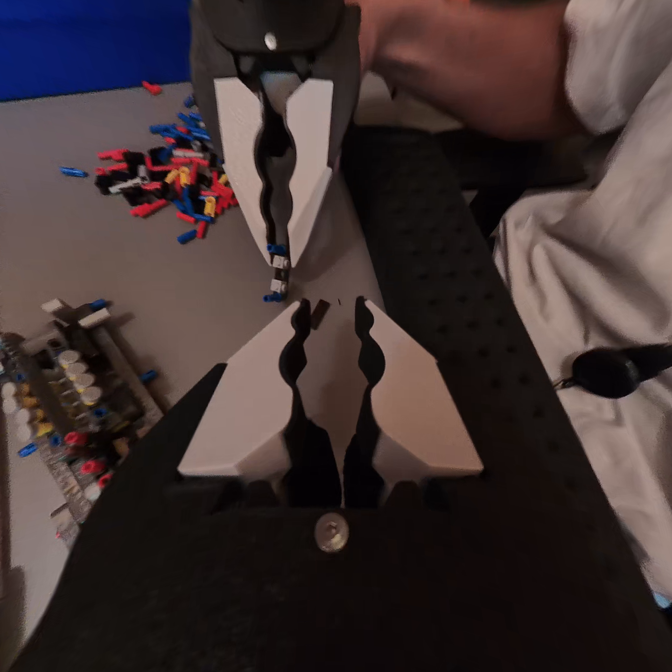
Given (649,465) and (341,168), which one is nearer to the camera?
(649,465)

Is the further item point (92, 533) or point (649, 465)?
point (649, 465)

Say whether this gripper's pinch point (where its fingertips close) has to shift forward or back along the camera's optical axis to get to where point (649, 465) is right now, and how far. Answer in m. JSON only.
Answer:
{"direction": "forward", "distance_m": 0.024}

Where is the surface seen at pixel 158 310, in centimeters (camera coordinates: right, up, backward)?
(-12.5, 1.8, -19.8)

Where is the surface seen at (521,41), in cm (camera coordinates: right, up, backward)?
(15.0, 23.9, -22.8)

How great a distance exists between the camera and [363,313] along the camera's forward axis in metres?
0.12

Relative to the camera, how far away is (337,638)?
3.9cm

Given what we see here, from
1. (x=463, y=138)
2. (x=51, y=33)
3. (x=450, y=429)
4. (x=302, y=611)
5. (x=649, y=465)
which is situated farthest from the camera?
(x=463, y=138)

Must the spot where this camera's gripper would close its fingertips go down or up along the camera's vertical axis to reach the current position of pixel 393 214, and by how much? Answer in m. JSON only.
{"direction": "up", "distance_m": 0.086}

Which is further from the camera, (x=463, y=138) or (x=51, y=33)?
(x=463, y=138)

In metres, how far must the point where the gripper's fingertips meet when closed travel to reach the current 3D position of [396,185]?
0.16

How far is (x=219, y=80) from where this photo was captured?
0.506 ft

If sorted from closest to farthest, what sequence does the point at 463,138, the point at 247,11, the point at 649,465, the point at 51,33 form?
the point at 247,11
the point at 649,465
the point at 51,33
the point at 463,138

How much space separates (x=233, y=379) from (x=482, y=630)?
0.08 metres

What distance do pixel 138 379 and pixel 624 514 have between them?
12.55 inches

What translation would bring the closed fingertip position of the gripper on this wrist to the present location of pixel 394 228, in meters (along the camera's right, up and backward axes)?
(0.047, 0.072, -0.074)

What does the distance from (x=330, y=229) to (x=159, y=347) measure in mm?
160

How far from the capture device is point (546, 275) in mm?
239

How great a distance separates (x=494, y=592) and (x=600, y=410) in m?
0.22

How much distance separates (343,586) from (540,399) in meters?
0.20

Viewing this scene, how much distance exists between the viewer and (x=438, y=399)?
82mm

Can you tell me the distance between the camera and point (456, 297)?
0.681 feet

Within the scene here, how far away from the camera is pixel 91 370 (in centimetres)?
17.5

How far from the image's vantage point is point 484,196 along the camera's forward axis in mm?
356

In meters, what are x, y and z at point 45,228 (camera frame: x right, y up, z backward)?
(-0.216, 0.080, -0.210)

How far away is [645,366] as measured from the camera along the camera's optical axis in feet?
0.58

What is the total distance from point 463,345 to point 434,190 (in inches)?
5.72
